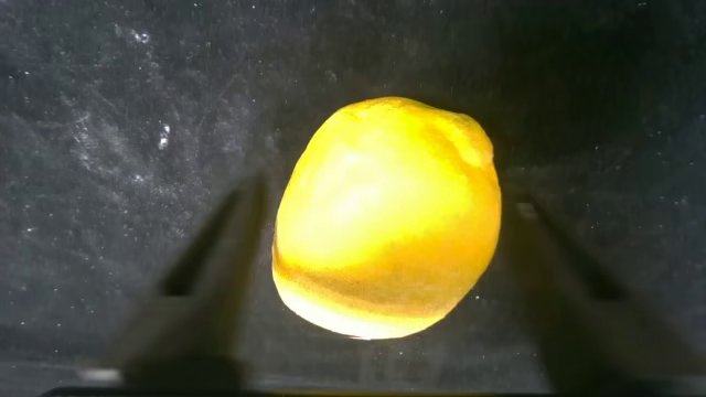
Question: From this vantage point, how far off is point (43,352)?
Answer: around 24.7cm

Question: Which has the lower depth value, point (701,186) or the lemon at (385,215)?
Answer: the lemon at (385,215)

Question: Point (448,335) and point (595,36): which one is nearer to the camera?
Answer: point (595,36)

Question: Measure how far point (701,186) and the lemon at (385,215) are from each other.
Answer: around 12.4cm

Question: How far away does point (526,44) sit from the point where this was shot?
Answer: around 10.2cm

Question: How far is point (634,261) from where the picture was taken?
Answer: around 15.3cm

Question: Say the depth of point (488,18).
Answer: around 9.8cm

